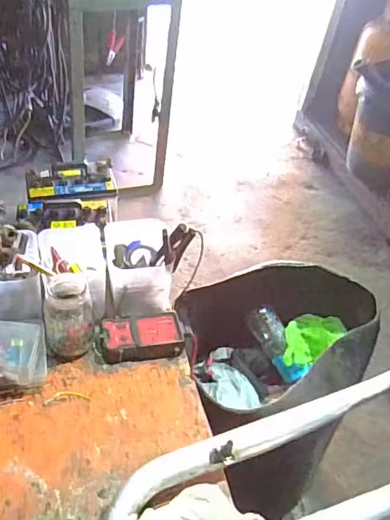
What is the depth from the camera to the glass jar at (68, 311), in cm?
66.3
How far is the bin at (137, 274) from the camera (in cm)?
74.7
